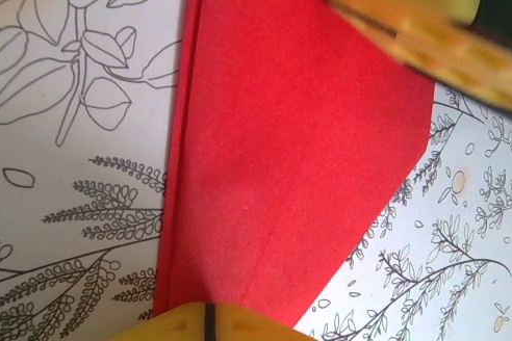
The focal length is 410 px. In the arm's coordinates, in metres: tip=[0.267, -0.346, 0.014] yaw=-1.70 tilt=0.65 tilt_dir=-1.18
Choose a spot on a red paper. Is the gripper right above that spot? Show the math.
Red paper: pixel (300, 128)
Spot straight below the gripper: (203, 319)
Gap right in the image ≈ 0.028 m
Gap up in the image ≈ 0.044 m
Image right, in the arm's axes = (cos(yaw), sin(yaw)) = (cos(-1.70), sin(-1.70)) = (-0.129, -0.992)
Image up, in the arm's axes = (-sin(yaw), cos(yaw)) = (0.992, -0.129)
Move = gap right * image right + gap up * image up = 0.028 * (-0.129, -0.992) + 0.044 * (0.992, -0.129) = (0.040, -0.033) m
Target = tip + move = (0.267, -0.346) + (0.040, -0.033) = (0.307, -0.379) m
Length of the move = sqrt(0.040^2 + (-0.033)^2) = 0.052 m
Lined up (within 0.02 m)? 0.052 >= 0.02, so no
